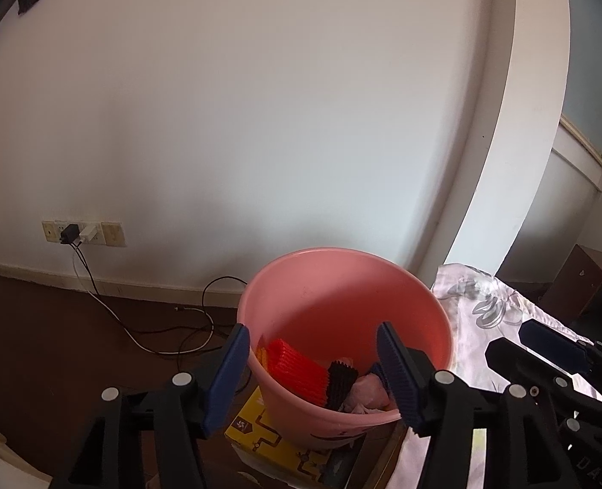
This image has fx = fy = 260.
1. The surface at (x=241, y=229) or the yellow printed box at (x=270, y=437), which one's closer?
The yellow printed box at (x=270, y=437)
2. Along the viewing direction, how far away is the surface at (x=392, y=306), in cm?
32.9 cm
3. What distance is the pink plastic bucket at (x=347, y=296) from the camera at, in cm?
36.4 cm
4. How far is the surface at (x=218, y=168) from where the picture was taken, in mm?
640 mm
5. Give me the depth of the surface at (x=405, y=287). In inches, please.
12.4 in
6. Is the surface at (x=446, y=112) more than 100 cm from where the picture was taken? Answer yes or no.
No
